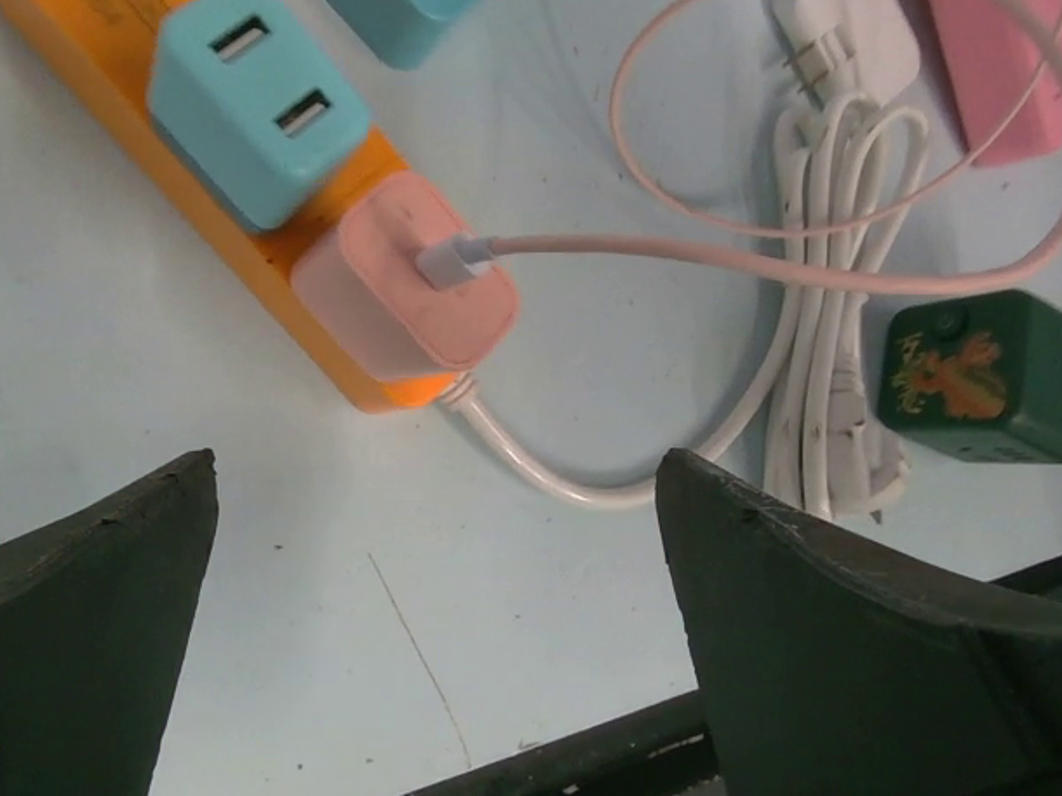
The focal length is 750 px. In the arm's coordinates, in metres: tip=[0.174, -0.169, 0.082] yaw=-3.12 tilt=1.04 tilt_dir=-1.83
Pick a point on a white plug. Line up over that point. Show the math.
White plug: pixel (840, 13)
Spot straight below the gripper: (327, 470)
Gap right in the image ≈ 0.213 m
Gap up in the image ≈ 0.186 m
Image right, in the arm's axes = (cos(yaw), sin(yaw)) = (cos(-3.12), sin(-3.12)) = (-1.000, -0.022)
Image up, in the arm's axes = (-sin(yaw), cos(yaw)) = (0.022, -1.000)
Move = gap right × image right + gap up × image up = 0.213 × (-1.000, -0.022) + 0.186 × (0.022, -1.000) = (-0.209, -0.191) m
Goal = tip + move = (0.174, -0.169) + (-0.209, -0.191) = (-0.035, -0.360) m
Length of the move = √((-0.209)² + (-0.191)²) = 0.283 m
Lined up before moving (within 0.02 m)? 0.283 ≥ 0.02, so no
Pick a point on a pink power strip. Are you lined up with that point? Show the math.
Pink power strip: pixel (993, 56)
Spot straight below the gripper: (327, 470)
Gap right in the image ≈ 0.293 m
Gap up in the image ≈ 0.178 m
Image right, in the arm's axes = (cos(yaw), sin(yaw)) = (cos(-3.12), sin(-3.12)) = (-1.000, -0.022)
Image up, in the arm's axes = (-sin(yaw), cos(yaw)) = (0.022, -1.000)
Move = gap right × image right + gap up × image up = 0.293 × (-1.000, -0.022) + 0.178 × (0.022, -1.000) = (-0.289, -0.184) m
Goal = tip + move = (0.174, -0.169) + (-0.289, -0.184) = (-0.115, -0.353) m
Length of the move = √((-0.289)² + (-0.184)²) = 0.343 m
Lined up (within 0.02 m)? 0.343 ≥ 0.02, so no
